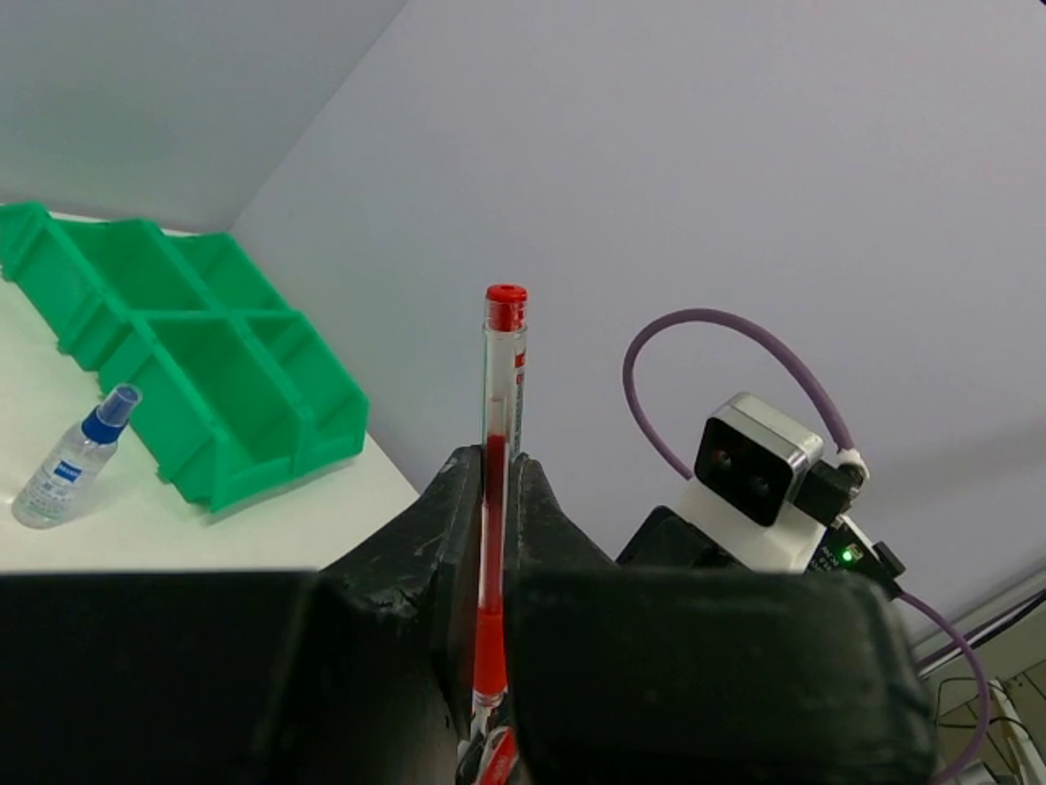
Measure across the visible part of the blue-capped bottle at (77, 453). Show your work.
Actual size ≈ 2.9 cm
Opposite edges: (61, 441), (98, 470)
Size in pixels = sqrt((98 - 61)^2 + (470 - 441)^2) = 47 px
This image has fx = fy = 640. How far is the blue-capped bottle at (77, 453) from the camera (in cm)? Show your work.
Depth = focal length * actual size / size in pixels = 640 * 2.9 / 47 = 39.5 cm
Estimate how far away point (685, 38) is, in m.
0.72
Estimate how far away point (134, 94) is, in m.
0.66
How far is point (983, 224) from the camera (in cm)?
65.2
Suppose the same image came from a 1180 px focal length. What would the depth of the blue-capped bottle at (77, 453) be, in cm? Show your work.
Depth = focal length * actual size / size in pixels = 1180 * 2.9 / 47 = 72.8 cm
